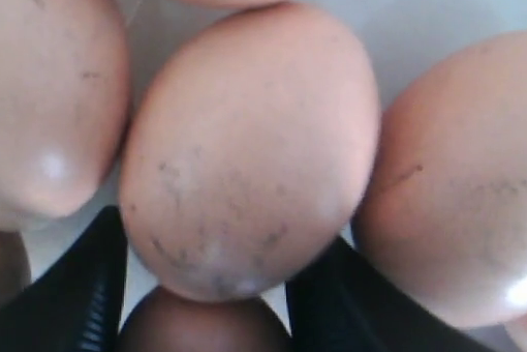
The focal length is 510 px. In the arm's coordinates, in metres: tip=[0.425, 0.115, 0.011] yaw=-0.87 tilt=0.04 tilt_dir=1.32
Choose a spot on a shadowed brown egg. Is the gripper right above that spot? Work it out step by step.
Shadowed brown egg: at (204, 341)
Where the gripper would land: (209, 243)
Error right in the picture ≈ 0.000 m
Error up in the picture ≈ 0.004 m
Picture right, in the arm's axes = (cos(yaw), sin(yaw)) = (cos(-0.87), sin(-0.87)) = (0.645, -0.764)
Picture up, in the arm's axes = (-sin(yaw), cos(yaw)) = (0.764, 0.645)
Move = error right × picture right + error up × picture up = 0.000 × (0.645, -0.764) + 0.004 × (0.764, 0.645) = (0.003, 0.003) m
Goal = tip + move = (0.425, 0.115) + (0.003, 0.003) = (0.428, 0.118) m
Distance to move = √(0.003² + 0.003²) = 0.004 m
Lined up (within 0.02 m)? 0.004 < 0.02, so yes
